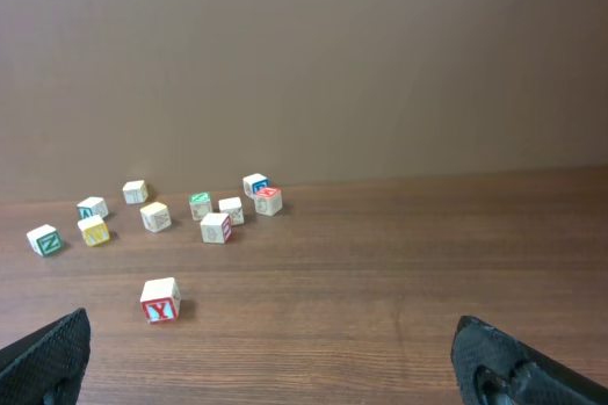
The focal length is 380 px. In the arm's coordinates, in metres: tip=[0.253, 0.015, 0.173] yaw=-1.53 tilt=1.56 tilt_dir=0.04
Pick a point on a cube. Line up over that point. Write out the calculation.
Cube: at (160, 295)
Going straight down, the gripper lands: below the image
Gap right in the image ≈ -0.126 m
Gap up in the image ≈ 0.218 m
Image right, in the arm's axes = (cos(yaw), sin(yaw)) = (cos(-1.53), sin(-1.53)) = (0.041, -0.999)
Image up, in the arm's axes = (-sin(yaw), cos(yaw)) = (0.999, 0.041)
Move = gap right × image right + gap up × image up = -0.126 × (0.041, -0.999) + 0.218 × (0.999, 0.041) = (0.213, 0.135) m
Target = tip + move = (0.253, 0.015) + (0.213, 0.135) = (0.466, 0.150) m
Distance to move = √(0.213² + 0.135²) = 0.252 m
Lined up before moving (within 0.02 m)? 0.252 ≥ 0.02, so no
